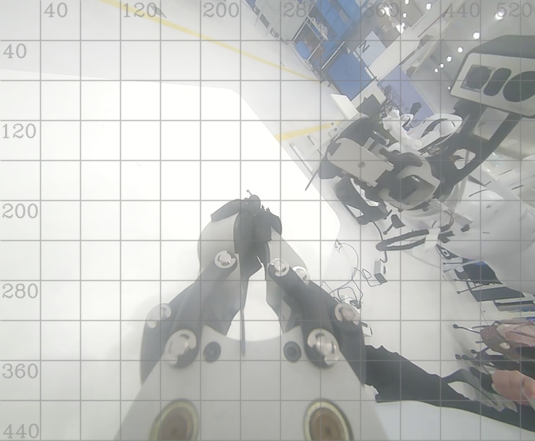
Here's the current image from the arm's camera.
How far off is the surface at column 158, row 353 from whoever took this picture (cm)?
around 6.0 cm
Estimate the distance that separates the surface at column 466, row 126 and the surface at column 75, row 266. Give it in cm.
around 42.5 cm
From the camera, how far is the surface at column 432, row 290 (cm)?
around 289.7 cm
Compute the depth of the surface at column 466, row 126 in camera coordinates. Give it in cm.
around 17.6 cm
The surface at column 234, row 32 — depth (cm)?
around 283.5 cm
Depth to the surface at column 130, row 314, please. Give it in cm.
around 21.5 cm
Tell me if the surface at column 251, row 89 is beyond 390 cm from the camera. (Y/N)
N
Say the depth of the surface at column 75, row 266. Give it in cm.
around 20.7 cm
